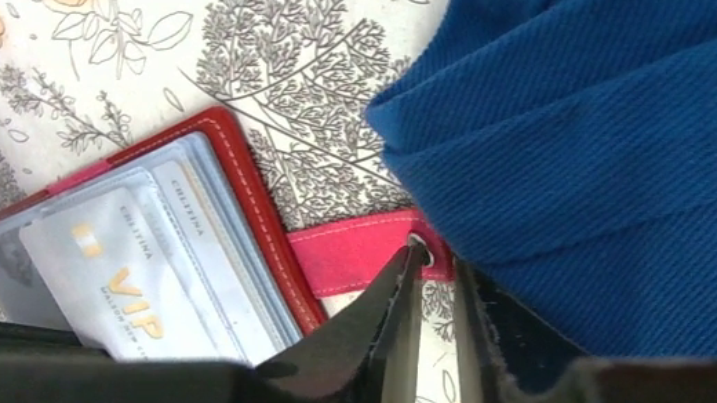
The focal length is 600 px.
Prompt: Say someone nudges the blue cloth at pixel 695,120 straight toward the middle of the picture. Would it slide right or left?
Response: left

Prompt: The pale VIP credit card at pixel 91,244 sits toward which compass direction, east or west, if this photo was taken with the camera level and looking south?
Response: east

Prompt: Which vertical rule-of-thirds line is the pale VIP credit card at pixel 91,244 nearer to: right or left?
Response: left

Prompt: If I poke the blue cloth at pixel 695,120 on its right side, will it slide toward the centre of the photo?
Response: yes

